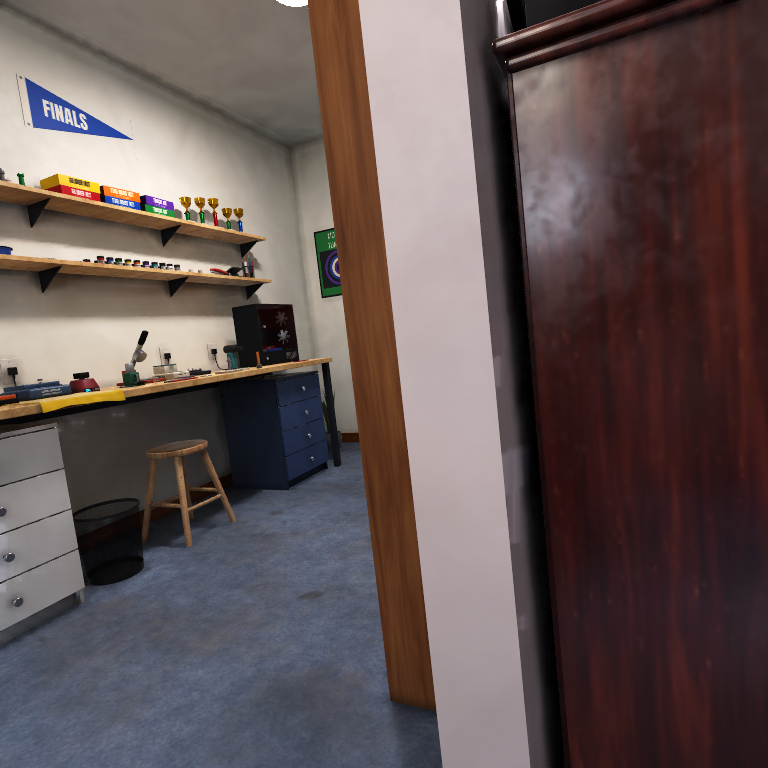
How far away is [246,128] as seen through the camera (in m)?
3.748

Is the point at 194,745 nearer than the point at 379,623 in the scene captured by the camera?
Yes

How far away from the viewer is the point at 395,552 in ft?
3.749

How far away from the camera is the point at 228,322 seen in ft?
11.293

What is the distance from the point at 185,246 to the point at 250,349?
756mm

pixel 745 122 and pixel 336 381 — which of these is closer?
pixel 745 122

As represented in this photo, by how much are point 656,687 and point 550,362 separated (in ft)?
1.497

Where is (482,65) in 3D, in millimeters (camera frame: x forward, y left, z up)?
(633, -125, 406)

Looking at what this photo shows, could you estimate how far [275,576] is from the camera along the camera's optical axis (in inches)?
76.21

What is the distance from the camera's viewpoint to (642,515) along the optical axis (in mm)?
643

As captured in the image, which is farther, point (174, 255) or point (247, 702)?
point (174, 255)

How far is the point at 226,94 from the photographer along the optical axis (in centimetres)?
325.5

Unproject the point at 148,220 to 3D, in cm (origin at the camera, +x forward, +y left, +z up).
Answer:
(274.4, 130.1, 90.3)

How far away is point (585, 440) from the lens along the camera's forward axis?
0.660 meters

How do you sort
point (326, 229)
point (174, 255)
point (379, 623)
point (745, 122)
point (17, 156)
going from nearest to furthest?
point (745, 122), point (379, 623), point (17, 156), point (174, 255), point (326, 229)

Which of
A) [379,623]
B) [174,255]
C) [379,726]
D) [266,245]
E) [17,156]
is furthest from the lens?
[266,245]

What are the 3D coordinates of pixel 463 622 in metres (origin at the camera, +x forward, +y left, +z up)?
(0.641, -0.103, -0.308)

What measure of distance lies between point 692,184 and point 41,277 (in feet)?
8.620

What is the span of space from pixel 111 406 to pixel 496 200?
8.062 ft

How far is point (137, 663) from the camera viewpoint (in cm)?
147.1

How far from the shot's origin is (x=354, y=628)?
1.525 meters

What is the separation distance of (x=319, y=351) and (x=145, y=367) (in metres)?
1.756

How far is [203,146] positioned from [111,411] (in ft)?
6.216
